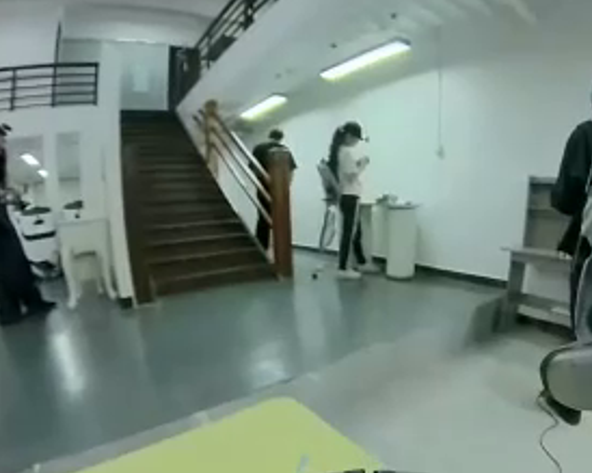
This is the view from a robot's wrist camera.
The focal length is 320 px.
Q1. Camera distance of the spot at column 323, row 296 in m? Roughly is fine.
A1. 2.6

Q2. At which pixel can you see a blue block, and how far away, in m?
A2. can't see any blue block

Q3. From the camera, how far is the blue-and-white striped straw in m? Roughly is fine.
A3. not found

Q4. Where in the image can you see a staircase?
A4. column 186, row 197

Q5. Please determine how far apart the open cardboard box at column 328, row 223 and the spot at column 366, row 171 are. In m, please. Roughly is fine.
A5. open cardboard box not visible

